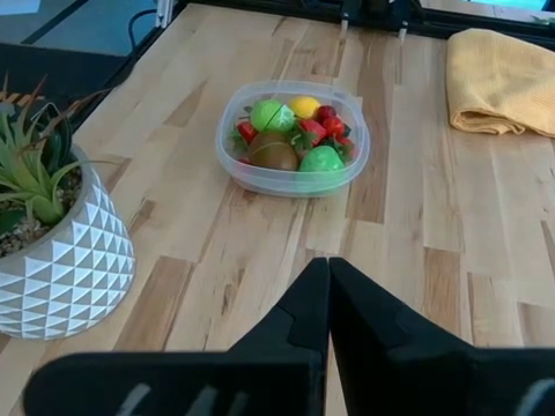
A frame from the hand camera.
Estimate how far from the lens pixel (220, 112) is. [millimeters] 518
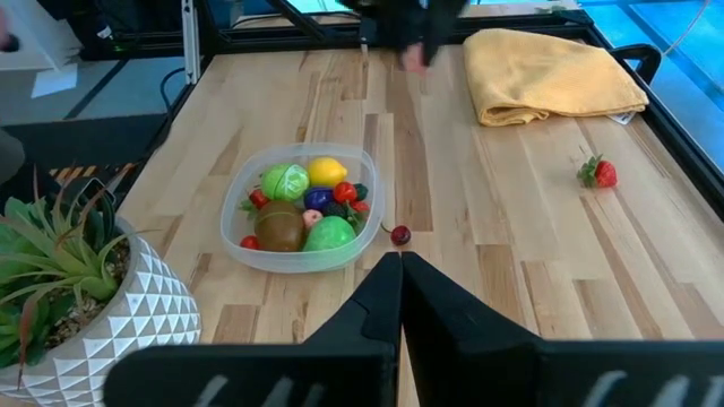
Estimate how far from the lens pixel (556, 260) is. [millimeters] 380
